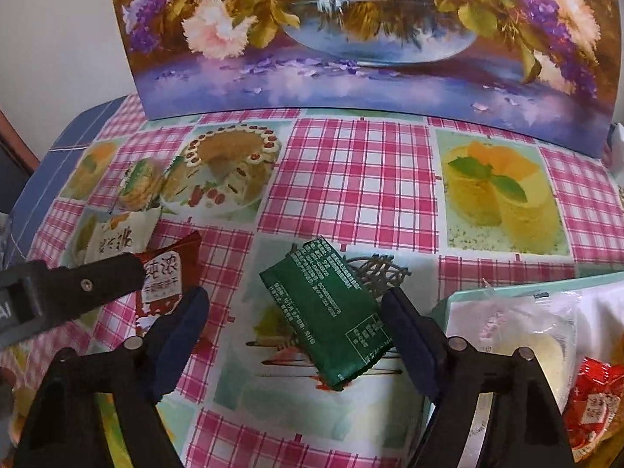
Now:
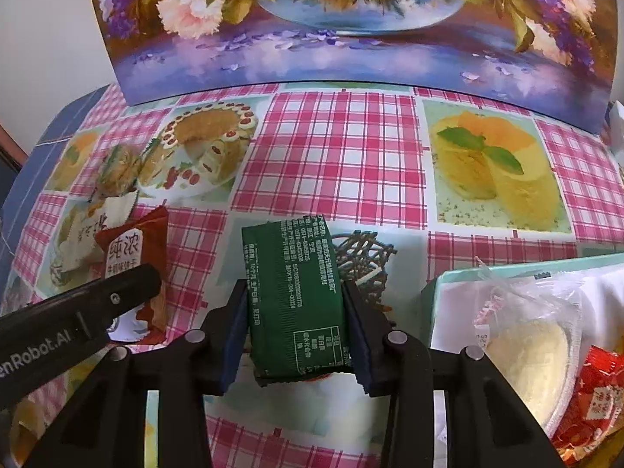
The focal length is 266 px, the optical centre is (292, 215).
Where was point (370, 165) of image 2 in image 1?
[387, 193]
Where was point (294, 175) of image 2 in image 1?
[317, 200]
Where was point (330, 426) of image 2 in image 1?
[347, 432]
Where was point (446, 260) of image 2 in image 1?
[455, 281]
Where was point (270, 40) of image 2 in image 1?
[293, 67]
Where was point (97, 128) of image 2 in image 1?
[116, 139]
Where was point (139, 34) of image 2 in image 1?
[162, 50]
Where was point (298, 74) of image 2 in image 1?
[319, 101]
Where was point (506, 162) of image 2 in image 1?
[511, 190]
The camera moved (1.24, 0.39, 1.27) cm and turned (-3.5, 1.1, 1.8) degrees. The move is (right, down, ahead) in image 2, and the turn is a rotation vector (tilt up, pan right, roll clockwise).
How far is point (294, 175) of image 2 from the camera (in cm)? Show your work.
Same point in image 1: (317, 200)
Lens distortion: small
Without the rotation = (317, 200) rotated by (3.5, -1.1, -1.8) degrees = (311, 183)
Shift in x = 311 - 294 = 17 px
Pixels from centre = 311 - 292 = 19 px
Depth = (focal length * move right - pixels from centre * move ahead) / shift = (266 * 1.24 - 19 * 1.27) / 17 = (329.84 - 24.13) / 17 = 305.71 / 17 = 18.0 cm
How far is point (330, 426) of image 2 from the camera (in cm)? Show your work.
Same point in image 1: (347, 432)
Lens distortion: too large to triangulate
Depth ~ 9.8 cm
